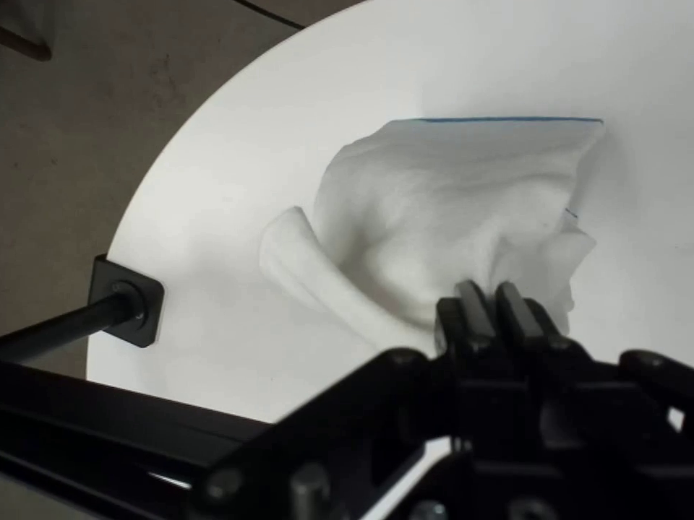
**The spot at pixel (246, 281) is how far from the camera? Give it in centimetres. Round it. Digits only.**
53

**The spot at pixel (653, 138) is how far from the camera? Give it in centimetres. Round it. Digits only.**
38

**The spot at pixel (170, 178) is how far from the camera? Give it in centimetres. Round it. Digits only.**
54

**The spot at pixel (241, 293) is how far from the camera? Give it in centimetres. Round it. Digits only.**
54

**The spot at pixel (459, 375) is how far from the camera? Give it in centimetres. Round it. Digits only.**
12

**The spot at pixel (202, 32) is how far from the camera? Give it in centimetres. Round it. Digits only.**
131

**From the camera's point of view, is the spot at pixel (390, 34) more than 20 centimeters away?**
yes

